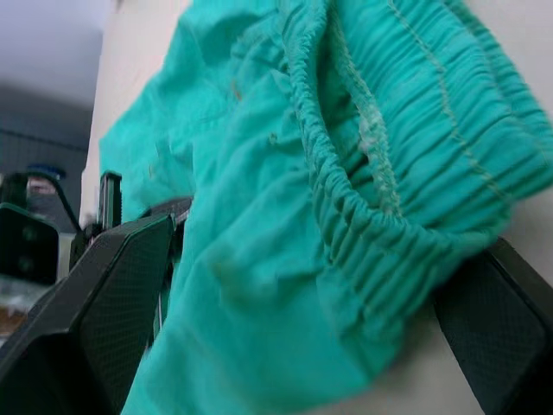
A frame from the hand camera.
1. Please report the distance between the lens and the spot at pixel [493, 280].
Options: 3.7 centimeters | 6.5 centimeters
6.5 centimeters
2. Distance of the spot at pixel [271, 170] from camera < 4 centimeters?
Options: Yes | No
No
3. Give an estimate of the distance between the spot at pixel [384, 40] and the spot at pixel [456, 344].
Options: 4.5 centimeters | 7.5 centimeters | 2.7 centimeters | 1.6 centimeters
7.5 centimeters
